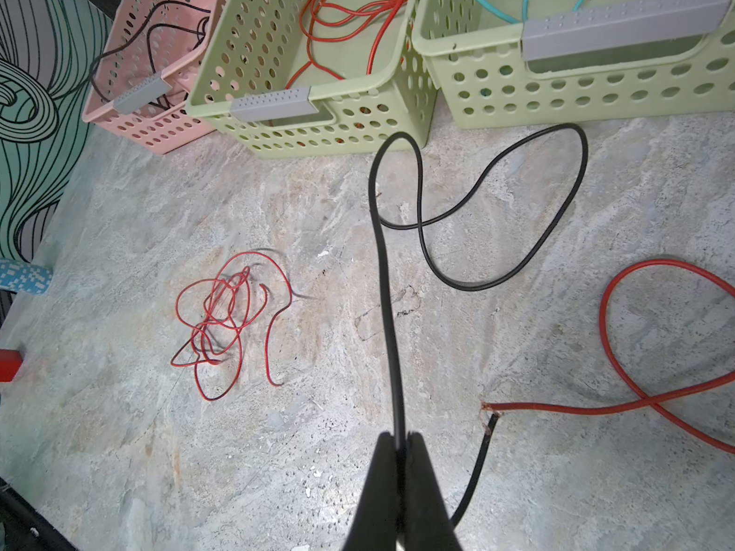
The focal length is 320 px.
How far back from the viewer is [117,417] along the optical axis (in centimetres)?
35.7

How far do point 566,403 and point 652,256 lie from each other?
94mm

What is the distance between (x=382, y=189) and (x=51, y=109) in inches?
27.99

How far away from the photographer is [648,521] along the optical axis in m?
0.140

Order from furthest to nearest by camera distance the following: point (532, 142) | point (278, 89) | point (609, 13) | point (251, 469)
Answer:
point (278, 89) > point (251, 469) > point (532, 142) > point (609, 13)

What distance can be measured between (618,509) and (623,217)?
150 millimetres

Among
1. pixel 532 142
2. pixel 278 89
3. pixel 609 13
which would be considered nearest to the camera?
pixel 609 13

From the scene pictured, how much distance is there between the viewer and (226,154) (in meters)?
0.401

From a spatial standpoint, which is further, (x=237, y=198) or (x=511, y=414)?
(x=237, y=198)

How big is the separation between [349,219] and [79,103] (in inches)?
27.58

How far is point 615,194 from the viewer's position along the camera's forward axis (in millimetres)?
183

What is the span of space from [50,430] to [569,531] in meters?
0.533

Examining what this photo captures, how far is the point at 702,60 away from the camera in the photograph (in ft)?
0.459

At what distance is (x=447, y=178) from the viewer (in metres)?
0.244

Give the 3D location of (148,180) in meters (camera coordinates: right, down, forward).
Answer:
(-0.302, -0.125, 0.475)

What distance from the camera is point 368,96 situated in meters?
0.213

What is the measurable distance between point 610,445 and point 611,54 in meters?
0.195

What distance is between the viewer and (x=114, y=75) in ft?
1.461

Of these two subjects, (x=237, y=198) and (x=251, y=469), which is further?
(x=237, y=198)

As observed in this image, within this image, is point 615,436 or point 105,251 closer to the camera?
point 615,436

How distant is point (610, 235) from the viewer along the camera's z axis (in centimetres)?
17.9

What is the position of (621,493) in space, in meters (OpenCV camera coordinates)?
(0.128, 0.103, 0.148)

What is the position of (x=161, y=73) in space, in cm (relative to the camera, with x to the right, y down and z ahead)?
(-20.5, -19.2, 34.0)
